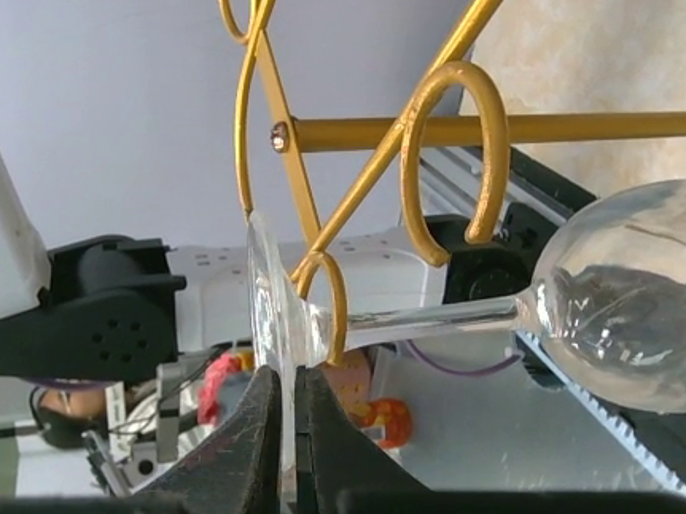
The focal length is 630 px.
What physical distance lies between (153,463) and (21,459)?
9.337 feet

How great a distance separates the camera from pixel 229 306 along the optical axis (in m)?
0.402

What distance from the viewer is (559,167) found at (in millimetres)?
562

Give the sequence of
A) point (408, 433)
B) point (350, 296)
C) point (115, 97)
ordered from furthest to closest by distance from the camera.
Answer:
point (408, 433), point (115, 97), point (350, 296)

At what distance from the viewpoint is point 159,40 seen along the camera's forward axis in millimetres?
624

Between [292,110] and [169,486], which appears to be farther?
[292,110]

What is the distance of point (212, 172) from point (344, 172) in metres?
0.163

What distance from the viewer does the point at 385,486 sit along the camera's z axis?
0.077 m

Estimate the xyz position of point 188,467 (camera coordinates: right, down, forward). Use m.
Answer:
(-0.021, 0.029, 0.084)

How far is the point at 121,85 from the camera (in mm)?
634

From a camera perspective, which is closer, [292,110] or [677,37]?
[677,37]

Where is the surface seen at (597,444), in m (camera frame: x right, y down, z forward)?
(0.211, 0.156, 0.517)

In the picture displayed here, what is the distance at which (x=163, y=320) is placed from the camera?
1.239 feet

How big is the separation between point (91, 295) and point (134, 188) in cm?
35.5

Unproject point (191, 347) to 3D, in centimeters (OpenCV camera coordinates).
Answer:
(-9.8, 5.9, 39.8)

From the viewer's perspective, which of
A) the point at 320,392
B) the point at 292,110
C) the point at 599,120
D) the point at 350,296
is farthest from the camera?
the point at 292,110

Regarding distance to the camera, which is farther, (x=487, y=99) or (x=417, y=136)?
(x=417, y=136)

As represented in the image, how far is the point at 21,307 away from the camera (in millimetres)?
356

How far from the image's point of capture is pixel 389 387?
87.3 cm

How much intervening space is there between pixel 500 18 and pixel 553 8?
0.078 m

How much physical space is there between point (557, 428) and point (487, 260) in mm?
197

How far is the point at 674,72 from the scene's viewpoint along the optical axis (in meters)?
0.452

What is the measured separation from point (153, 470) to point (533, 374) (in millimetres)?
561
